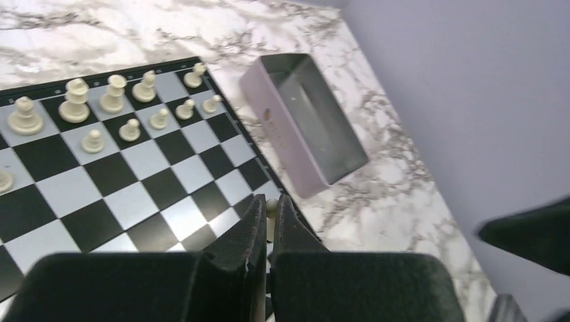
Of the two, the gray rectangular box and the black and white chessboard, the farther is the gray rectangular box.
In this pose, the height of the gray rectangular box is 5 cm.
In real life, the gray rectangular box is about 20 cm long.
